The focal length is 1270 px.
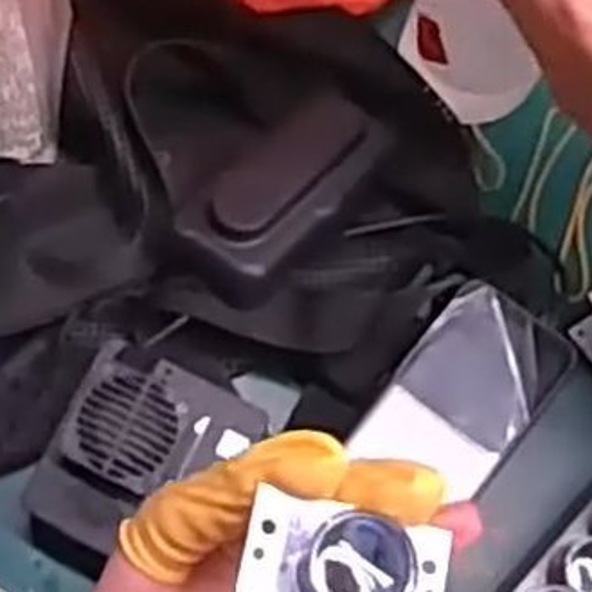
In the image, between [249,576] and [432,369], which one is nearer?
[249,576]

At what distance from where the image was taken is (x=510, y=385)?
18.70 inches

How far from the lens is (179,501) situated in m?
0.279

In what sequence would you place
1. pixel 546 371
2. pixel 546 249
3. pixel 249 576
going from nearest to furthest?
pixel 249 576 → pixel 546 371 → pixel 546 249

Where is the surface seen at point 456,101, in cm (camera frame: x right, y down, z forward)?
(6.9, -8.3, 56.9)

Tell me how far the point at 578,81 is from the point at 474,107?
0.155 m

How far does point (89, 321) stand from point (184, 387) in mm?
55

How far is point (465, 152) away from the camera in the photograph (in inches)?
21.96

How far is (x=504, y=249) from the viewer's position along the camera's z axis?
0.544 metres

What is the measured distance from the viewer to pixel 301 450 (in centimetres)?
26.6

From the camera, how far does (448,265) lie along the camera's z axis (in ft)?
1.747

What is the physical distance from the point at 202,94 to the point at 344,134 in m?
0.063

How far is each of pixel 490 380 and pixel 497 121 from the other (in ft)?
0.473

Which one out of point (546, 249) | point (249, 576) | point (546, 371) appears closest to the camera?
point (249, 576)

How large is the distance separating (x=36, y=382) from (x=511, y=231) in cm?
20.9

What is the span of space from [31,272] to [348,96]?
15.9cm

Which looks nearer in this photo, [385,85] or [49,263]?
[49,263]

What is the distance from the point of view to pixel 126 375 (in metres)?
0.474

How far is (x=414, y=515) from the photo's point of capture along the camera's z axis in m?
0.269

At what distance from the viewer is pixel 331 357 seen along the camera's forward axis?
505mm

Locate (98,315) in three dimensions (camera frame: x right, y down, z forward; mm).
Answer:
(-80, 8, 510)

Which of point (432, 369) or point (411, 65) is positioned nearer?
point (432, 369)

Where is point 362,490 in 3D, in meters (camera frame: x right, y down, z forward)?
(0.014, 0.041, 0.269)
